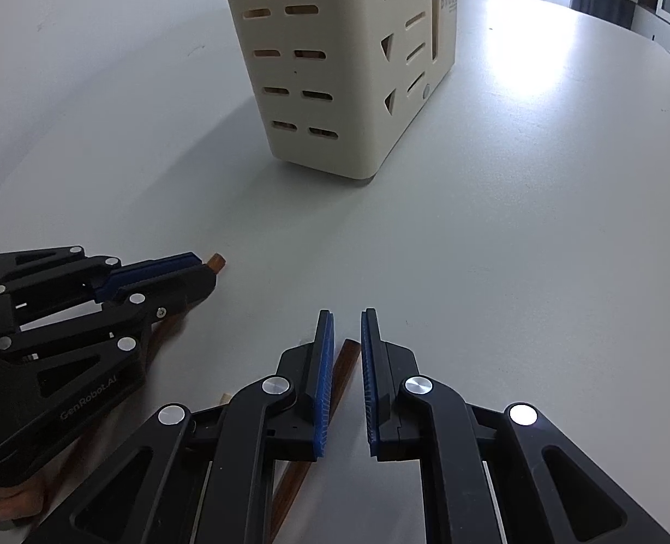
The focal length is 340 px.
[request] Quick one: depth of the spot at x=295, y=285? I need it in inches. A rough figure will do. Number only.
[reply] 6
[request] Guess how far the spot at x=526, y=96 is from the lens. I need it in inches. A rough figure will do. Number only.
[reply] 9
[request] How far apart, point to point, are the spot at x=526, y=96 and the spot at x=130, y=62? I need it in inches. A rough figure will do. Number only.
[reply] 31
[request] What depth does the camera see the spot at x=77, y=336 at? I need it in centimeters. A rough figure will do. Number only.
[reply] 9
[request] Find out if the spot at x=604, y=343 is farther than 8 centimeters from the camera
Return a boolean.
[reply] True
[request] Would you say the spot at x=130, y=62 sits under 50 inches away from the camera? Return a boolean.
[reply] True
